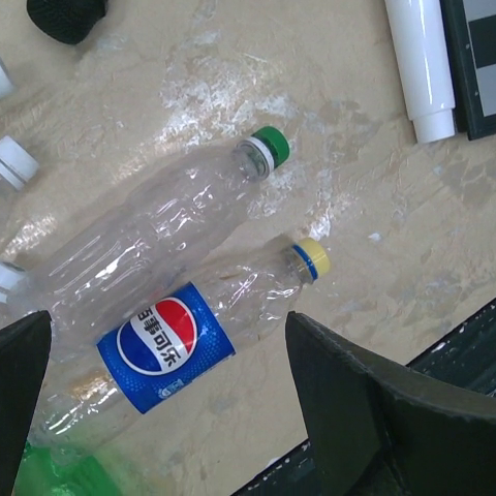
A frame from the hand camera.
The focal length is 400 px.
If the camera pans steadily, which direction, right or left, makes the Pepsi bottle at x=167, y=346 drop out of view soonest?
right
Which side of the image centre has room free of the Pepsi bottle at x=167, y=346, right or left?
right
